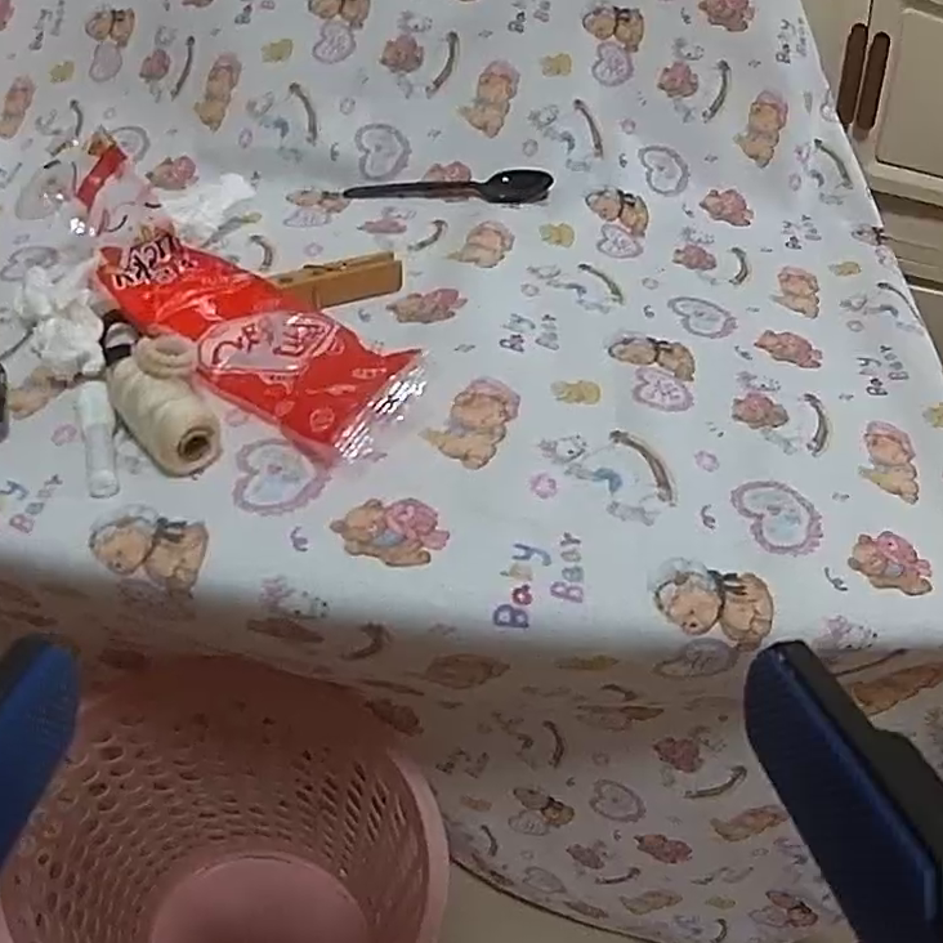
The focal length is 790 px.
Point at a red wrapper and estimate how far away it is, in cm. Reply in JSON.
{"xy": [278, 357], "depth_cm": 28.3}
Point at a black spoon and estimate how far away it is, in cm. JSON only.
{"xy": [522, 183], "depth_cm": 41.6}
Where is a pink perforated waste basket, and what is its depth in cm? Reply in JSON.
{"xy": [222, 892], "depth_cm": 49.5}
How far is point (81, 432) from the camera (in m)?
0.261
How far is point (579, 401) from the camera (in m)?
0.290
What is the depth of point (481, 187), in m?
0.422
